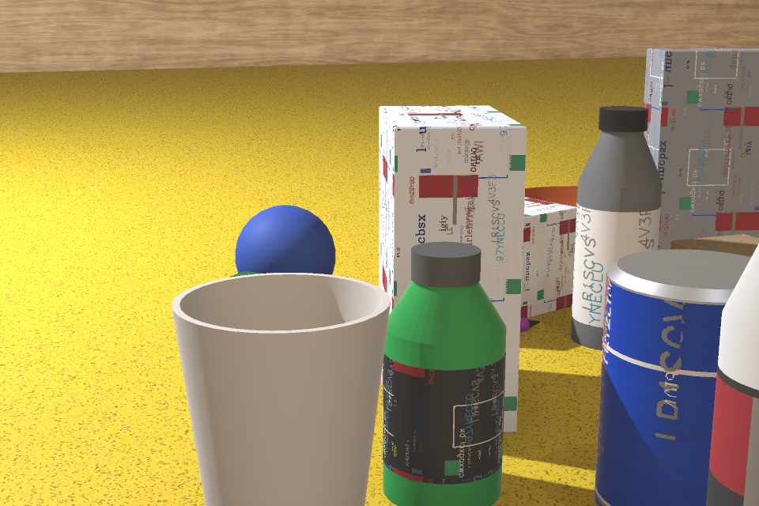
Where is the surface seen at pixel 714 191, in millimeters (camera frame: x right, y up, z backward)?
(249, 46, -789)

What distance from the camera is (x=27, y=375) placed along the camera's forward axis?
2.052ft

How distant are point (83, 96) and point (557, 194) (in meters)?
1.655

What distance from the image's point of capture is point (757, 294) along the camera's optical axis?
0.323 meters

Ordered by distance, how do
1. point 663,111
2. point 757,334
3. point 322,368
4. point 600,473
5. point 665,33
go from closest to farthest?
point 757,334
point 322,368
point 600,473
point 663,111
point 665,33

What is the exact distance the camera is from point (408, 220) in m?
0.513

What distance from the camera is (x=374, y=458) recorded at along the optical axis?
0.514m

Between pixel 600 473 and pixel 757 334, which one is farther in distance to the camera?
pixel 600 473

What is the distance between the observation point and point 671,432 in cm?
41.4

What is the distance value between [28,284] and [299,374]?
1.695 feet

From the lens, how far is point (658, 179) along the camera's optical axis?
65.8 cm

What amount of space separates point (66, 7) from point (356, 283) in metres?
2.967

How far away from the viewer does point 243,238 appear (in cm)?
74.4

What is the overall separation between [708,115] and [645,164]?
153 millimetres

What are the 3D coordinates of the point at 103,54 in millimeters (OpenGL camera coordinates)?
(-839, 601, -3222)

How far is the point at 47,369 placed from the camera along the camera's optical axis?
63.5 centimetres

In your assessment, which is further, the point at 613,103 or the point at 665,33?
the point at 665,33
